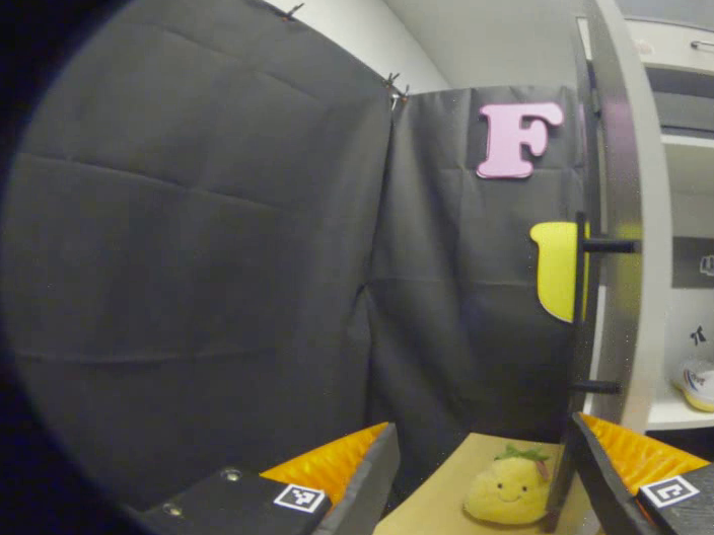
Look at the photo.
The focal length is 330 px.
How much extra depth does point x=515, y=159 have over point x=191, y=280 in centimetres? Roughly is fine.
26 centimeters.
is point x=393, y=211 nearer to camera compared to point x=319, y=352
No.
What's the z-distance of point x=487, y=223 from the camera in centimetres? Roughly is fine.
94 centimeters.
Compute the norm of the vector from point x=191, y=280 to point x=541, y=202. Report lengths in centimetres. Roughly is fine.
98 centimeters.
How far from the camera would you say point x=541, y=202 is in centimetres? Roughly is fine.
85 centimeters.
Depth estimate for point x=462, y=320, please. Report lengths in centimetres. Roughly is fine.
95 centimeters.
